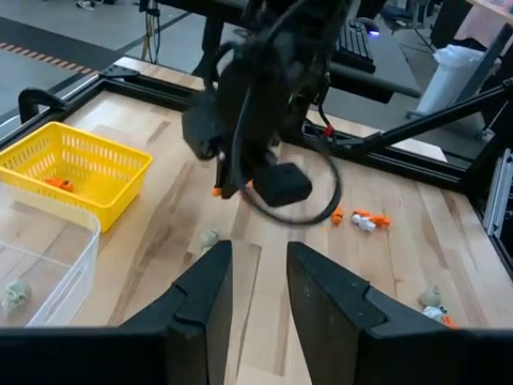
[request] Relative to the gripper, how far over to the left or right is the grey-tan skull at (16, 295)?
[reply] Estimate: 0.201m to the left.
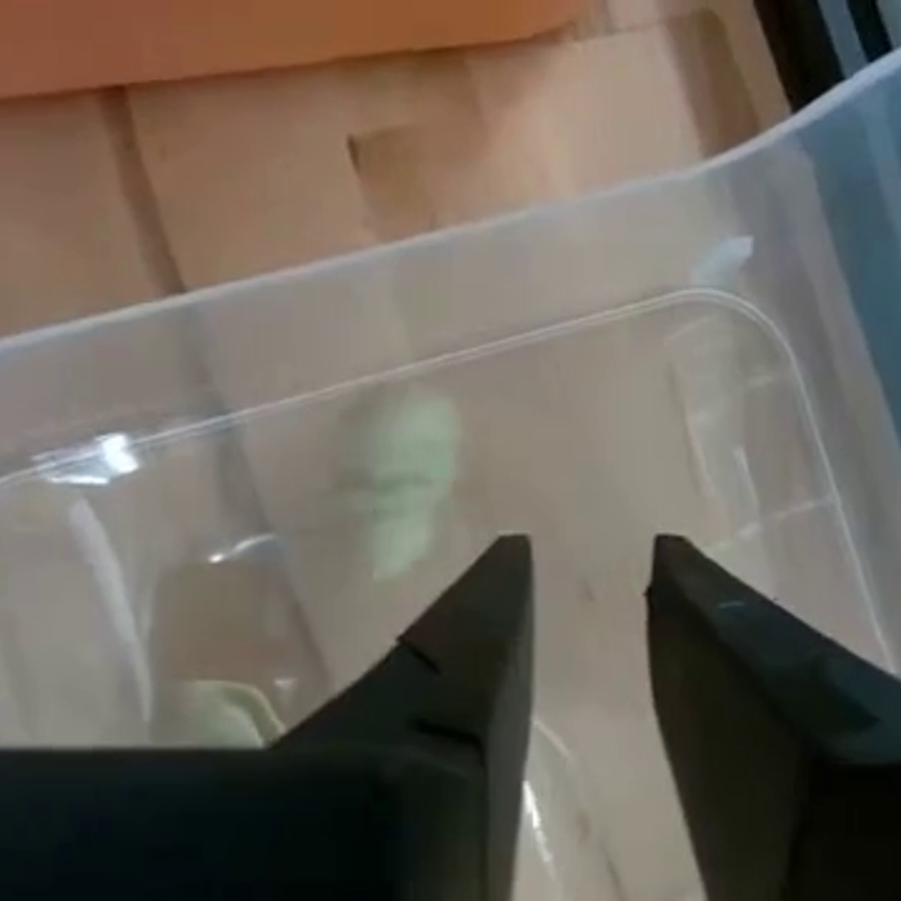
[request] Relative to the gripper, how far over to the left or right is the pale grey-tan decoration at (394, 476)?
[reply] Estimate: 0.037m to the left.
